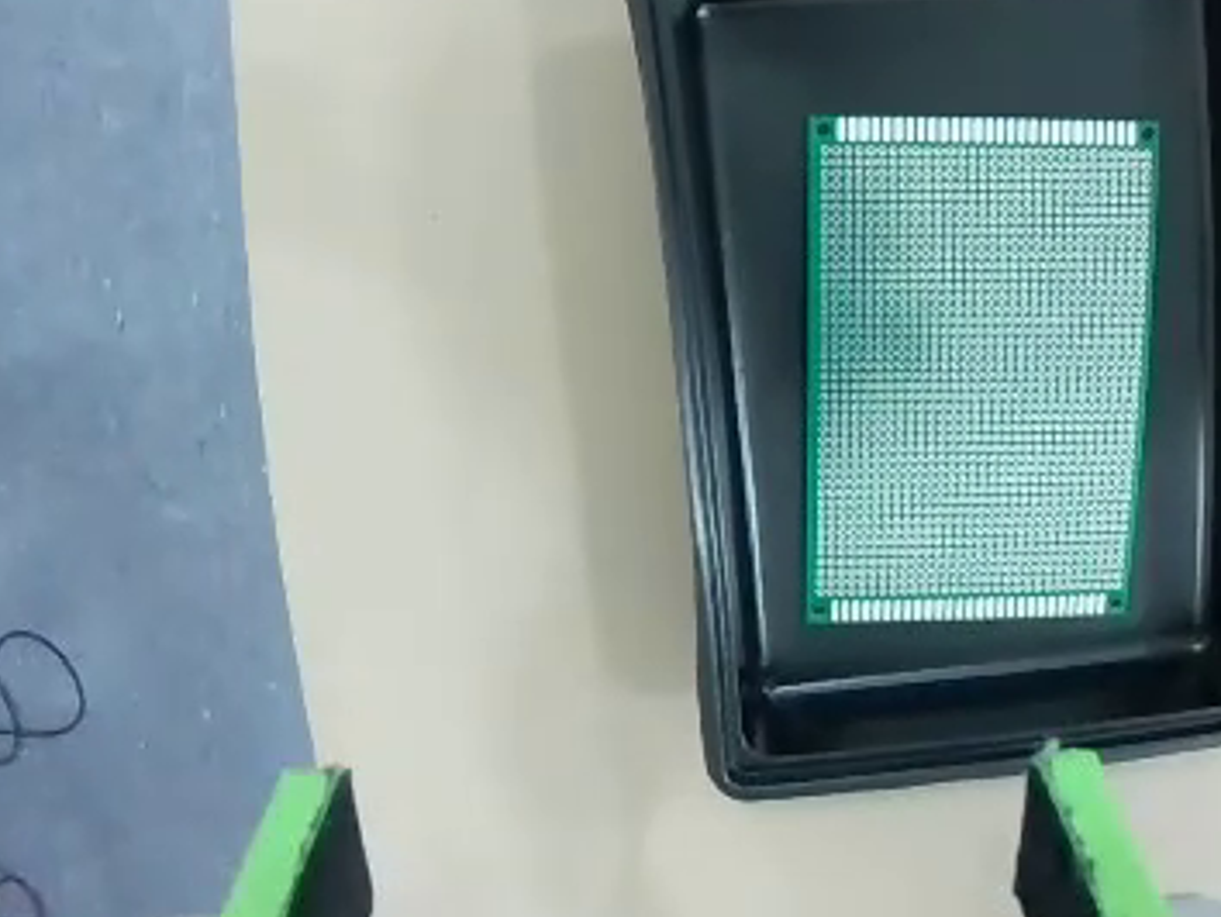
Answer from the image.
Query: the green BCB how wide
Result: 8.0 centimetres
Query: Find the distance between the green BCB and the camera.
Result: 27.7 centimetres
